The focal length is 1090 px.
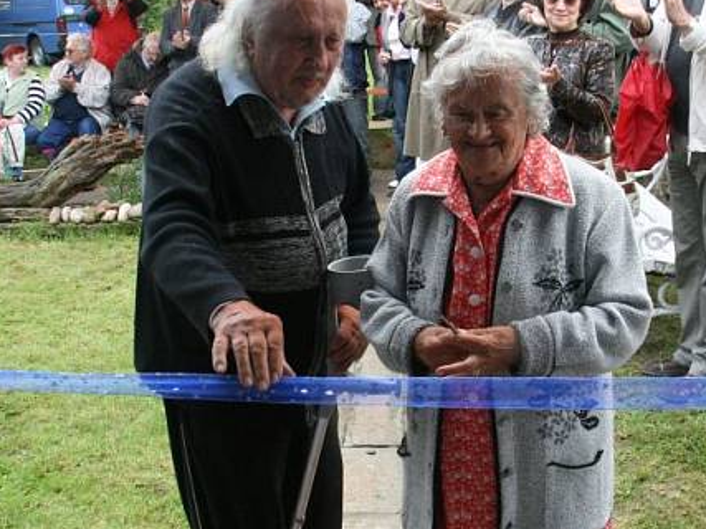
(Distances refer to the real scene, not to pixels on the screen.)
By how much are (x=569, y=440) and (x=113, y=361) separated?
441cm

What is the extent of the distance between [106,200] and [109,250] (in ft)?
4.85

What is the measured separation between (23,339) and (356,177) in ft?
14.4

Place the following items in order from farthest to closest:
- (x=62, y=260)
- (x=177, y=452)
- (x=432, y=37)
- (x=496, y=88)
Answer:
(x=62, y=260) > (x=432, y=37) > (x=177, y=452) > (x=496, y=88)

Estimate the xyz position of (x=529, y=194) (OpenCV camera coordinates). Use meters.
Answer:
(0.38, -0.15, 2.35)

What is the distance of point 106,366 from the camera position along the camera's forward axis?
6322 millimetres

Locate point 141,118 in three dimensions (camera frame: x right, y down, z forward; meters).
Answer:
(-2.08, -1.45, 11.13)

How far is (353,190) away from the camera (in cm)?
306

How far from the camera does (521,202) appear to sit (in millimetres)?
2377

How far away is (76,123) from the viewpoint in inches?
476

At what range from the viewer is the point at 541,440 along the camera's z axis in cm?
237

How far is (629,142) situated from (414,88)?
2.26 m

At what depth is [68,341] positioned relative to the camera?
6801 millimetres

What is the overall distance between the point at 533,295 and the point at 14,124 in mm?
10360

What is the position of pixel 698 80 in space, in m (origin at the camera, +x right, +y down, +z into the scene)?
(1.61, -0.86, 4.95)

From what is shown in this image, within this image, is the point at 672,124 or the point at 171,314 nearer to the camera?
the point at 171,314

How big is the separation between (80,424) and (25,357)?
1230 mm

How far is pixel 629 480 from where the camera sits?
4.47 metres

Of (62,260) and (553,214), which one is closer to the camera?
(553,214)

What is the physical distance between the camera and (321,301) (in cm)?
281

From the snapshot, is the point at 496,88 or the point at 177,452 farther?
the point at 177,452

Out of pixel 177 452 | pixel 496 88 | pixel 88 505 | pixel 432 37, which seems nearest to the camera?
pixel 496 88

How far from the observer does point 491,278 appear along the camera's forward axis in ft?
7.88
